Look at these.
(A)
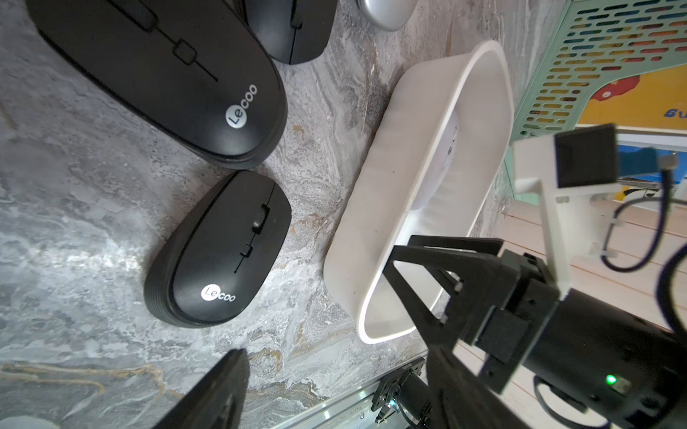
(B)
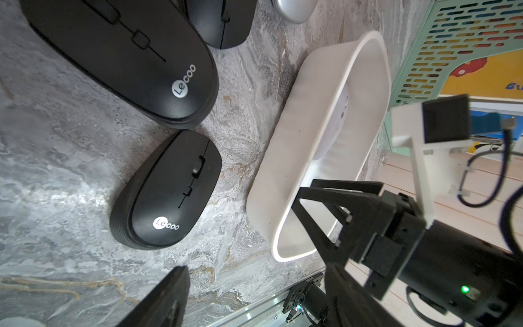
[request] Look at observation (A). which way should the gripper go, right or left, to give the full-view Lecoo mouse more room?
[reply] right
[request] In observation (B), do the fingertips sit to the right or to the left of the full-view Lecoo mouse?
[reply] right
